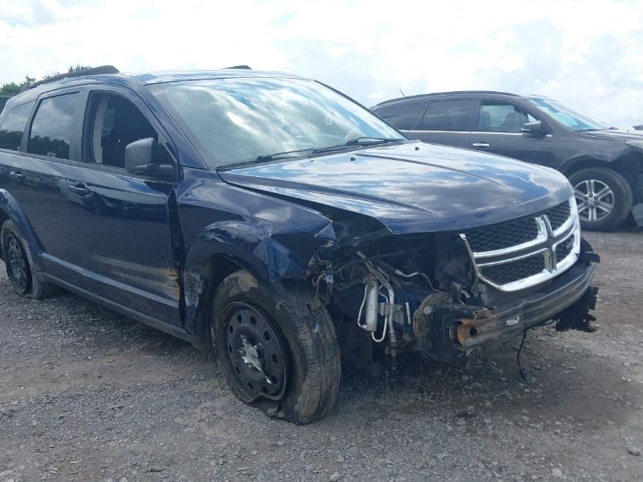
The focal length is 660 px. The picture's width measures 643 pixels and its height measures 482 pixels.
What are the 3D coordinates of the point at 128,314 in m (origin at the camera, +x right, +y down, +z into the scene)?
(-1.34, 0.51, 4.54)

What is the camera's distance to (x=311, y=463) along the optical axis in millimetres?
3201

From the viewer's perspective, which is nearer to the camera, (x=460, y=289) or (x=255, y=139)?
(x=460, y=289)

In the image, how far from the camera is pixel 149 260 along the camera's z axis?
13.5 ft

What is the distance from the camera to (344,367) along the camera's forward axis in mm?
4187

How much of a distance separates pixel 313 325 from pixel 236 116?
1594mm

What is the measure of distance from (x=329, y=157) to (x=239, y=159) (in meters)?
0.56

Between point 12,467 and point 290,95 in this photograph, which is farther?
point 290,95

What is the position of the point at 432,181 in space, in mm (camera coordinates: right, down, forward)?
(574, -311, 3445)

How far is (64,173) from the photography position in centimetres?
486

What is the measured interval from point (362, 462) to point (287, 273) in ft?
3.25

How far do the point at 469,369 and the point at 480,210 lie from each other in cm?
135

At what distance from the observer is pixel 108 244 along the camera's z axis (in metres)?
4.48

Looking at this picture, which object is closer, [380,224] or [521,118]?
[380,224]

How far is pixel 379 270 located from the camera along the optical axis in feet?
10.6

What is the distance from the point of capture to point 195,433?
3.54 metres

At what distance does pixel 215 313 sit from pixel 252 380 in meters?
0.43

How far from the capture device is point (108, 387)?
4.16m

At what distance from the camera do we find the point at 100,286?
15.5ft

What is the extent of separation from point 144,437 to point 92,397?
69cm

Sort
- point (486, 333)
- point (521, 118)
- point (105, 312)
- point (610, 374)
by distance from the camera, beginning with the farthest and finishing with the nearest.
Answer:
point (521, 118), point (105, 312), point (610, 374), point (486, 333)

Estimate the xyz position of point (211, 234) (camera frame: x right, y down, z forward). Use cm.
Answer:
(-60, -3, 356)

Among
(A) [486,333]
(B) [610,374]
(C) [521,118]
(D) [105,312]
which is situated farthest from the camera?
(C) [521,118]
